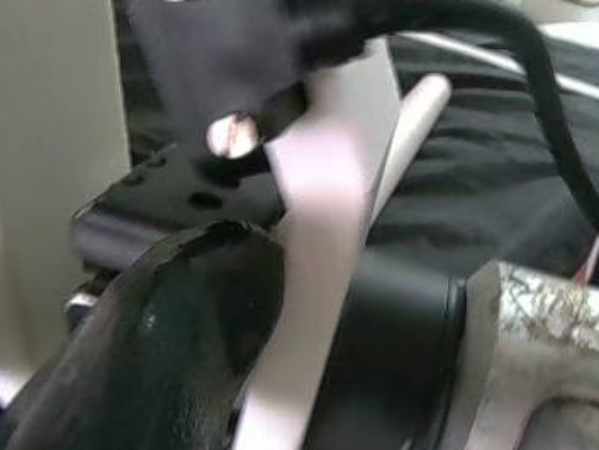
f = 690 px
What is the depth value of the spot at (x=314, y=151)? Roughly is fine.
roughly 10 centimetres

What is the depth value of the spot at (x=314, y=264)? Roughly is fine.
roughly 10 centimetres

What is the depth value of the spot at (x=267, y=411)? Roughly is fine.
roughly 11 centimetres

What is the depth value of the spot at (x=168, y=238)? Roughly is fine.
roughly 9 centimetres

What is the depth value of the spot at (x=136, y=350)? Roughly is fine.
roughly 7 centimetres

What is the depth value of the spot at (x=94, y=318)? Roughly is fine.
roughly 7 centimetres

